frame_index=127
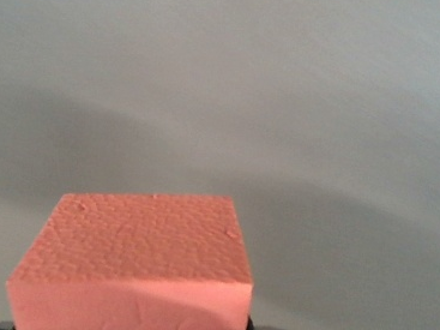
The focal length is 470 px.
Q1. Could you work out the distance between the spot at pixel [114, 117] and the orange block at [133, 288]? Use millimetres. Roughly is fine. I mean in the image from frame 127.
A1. 165

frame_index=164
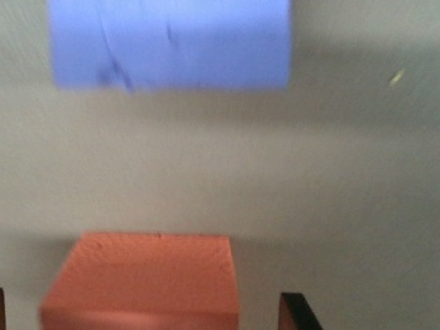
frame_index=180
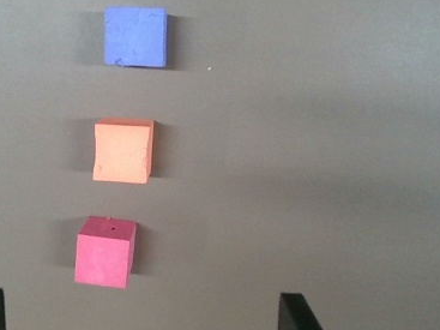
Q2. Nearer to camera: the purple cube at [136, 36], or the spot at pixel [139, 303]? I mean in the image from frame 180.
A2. purple cube at [136, 36]

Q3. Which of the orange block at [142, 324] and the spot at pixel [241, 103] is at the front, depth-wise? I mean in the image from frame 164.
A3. orange block at [142, 324]

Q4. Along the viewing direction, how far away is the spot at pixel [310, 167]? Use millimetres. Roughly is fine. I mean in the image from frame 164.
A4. 190

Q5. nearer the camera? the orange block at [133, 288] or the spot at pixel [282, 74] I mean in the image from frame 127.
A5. orange block at [133, 288]

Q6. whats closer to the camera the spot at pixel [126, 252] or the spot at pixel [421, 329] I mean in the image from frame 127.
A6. spot at pixel [126, 252]

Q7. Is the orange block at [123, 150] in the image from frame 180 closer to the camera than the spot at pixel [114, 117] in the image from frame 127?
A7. no

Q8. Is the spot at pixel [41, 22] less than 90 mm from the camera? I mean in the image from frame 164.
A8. no

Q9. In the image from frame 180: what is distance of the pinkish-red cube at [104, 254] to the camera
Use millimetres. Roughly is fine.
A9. 517

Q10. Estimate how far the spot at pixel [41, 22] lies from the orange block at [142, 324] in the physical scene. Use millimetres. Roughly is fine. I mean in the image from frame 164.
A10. 117

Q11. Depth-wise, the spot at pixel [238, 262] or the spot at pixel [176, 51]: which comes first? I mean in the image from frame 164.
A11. spot at pixel [176, 51]

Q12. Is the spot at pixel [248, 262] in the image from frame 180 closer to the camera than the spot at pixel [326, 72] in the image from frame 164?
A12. no

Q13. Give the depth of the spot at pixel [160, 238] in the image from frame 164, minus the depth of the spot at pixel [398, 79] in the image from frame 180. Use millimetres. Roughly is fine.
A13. -357

